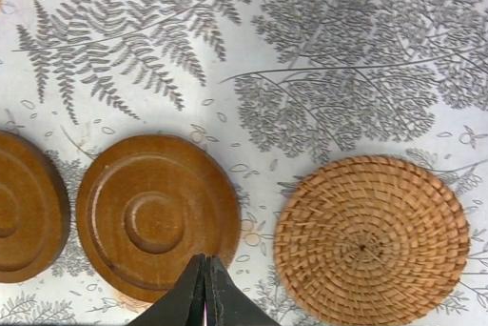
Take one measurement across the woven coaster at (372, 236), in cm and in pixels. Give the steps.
Physical size ≈ 10.6 cm
Edge pixels: (275, 241), (468, 241)
Apparent size = 468 - 275 = 193 px
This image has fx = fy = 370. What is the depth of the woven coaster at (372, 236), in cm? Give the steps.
Depth = focal length × physical size / apparent size = 370 × 10.6 / 193 = 20.3 cm
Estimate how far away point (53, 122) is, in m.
0.245
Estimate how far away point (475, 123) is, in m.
0.194
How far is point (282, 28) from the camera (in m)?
0.204
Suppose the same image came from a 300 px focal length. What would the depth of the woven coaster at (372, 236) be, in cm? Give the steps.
Depth = focal length × physical size / apparent size = 300 × 10.6 / 193 = 16.5 cm
